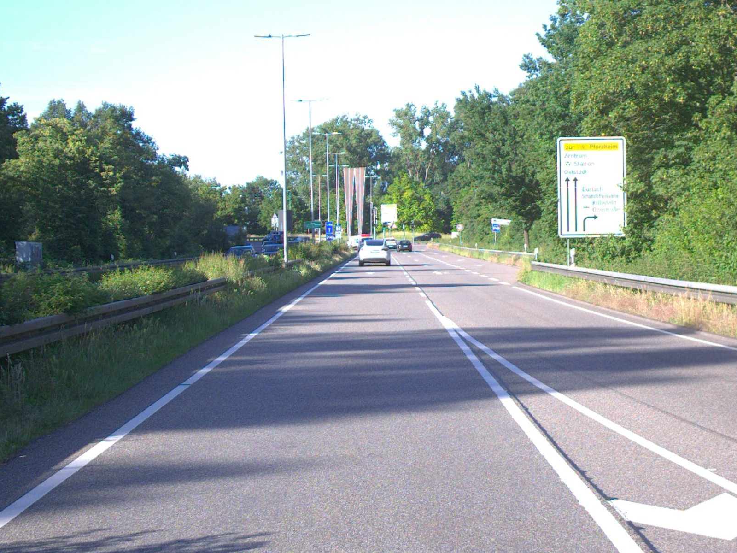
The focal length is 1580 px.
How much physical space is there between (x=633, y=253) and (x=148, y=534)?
117 feet

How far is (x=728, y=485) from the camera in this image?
1042 cm

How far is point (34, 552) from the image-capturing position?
7.98 metres

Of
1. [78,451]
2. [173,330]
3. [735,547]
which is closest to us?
[735,547]

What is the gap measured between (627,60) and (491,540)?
4134 centimetres

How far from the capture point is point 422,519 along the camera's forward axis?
899 centimetres

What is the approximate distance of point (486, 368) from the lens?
19958 millimetres

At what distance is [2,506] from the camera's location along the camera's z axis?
30.8 feet

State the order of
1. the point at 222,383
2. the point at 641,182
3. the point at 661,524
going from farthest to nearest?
the point at 641,182
the point at 222,383
the point at 661,524

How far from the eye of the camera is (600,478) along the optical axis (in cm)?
1064

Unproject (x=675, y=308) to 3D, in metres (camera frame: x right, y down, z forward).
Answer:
(6.01, 0.63, 30.88)

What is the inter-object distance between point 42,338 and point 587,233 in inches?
1427

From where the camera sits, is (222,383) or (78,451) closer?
(78,451)

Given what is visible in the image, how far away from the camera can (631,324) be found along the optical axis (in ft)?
99.5

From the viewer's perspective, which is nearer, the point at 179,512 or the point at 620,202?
the point at 179,512

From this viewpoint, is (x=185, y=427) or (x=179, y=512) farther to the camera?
(x=185, y=427)

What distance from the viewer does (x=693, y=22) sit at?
156 feet

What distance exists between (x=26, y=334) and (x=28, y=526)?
23.4 ft

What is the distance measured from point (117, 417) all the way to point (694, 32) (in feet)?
117

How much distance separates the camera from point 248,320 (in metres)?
30.8

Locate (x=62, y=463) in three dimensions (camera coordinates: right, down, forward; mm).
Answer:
(-2188, 1329, 11326)

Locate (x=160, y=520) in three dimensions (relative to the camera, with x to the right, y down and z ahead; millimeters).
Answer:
(-1177, 1376, 8968)

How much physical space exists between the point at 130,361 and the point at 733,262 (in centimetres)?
1879
